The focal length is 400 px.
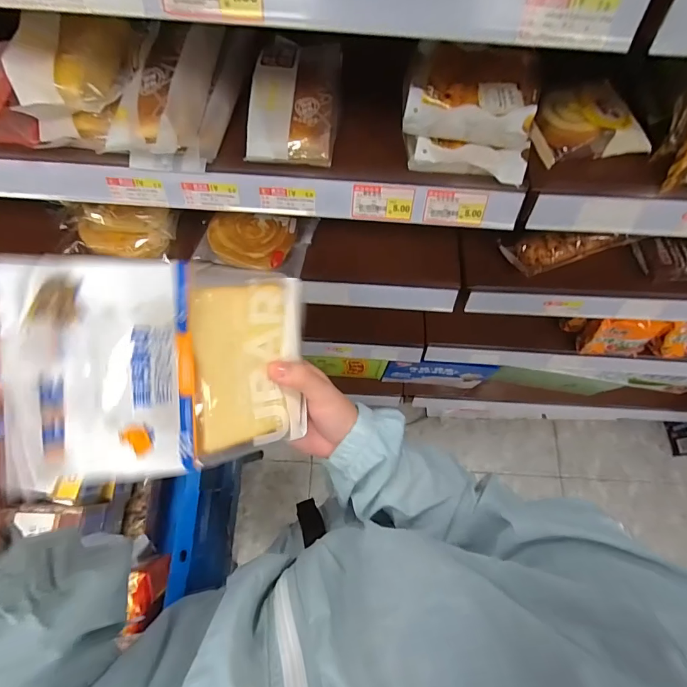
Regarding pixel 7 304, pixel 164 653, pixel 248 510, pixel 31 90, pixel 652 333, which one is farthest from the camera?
pixel 248 510

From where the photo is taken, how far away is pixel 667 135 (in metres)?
0.45

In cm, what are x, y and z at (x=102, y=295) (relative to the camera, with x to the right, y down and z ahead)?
(-12.9, -2.6, 21.1)

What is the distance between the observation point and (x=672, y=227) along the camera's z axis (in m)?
0.46

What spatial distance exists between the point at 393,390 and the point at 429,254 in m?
0.59

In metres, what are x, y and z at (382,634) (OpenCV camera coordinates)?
(0.020, 0.152, 0.207)

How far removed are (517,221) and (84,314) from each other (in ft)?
1.47

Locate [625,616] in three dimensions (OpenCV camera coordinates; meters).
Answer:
(0.117, 0.114, 0.165)

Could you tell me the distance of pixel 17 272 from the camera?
0.20 m

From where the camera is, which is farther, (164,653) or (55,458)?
(164,653)

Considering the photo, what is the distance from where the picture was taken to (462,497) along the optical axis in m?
0.33

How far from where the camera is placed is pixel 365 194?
44.8 centimetres

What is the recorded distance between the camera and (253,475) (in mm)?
1273

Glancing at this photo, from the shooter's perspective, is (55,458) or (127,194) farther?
(127,194)

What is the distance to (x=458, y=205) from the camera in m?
0.45

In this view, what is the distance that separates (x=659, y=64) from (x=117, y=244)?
0.76 m

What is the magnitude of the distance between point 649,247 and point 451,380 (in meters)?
0.59

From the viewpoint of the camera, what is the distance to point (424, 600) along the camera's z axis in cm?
21.4

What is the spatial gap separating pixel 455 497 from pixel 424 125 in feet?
1.15

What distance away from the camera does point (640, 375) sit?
3.597 feet

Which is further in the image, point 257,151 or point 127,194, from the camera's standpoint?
point 127,194

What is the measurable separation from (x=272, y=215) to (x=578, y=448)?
1.32 meters

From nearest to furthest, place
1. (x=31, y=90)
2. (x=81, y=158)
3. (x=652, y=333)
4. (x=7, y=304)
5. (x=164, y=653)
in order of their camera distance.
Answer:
(x=7, y=304), (x=164, y=653), (x=31, y=90), (x=81, y=158), (x=652, y=333)
